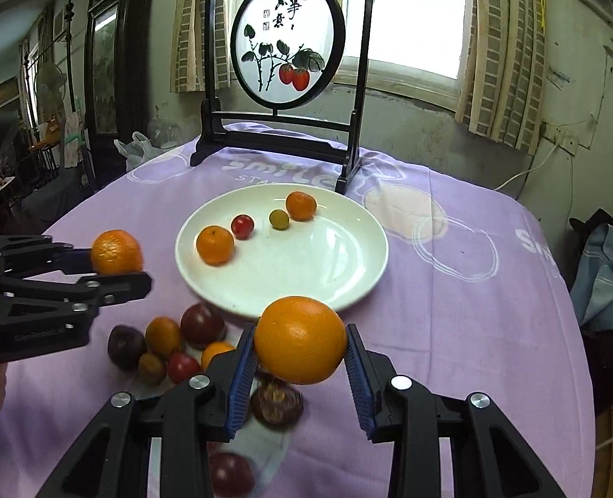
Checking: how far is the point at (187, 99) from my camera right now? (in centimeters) roughly 121.8 cm
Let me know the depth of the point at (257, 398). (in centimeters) roughly 18.2 cm
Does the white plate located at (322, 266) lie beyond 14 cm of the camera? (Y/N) Y
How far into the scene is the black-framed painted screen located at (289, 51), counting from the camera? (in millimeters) roughly 405 mm
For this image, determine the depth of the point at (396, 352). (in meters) roughly 0.240 m
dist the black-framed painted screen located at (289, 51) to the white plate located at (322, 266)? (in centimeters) roughly 40.0 cm
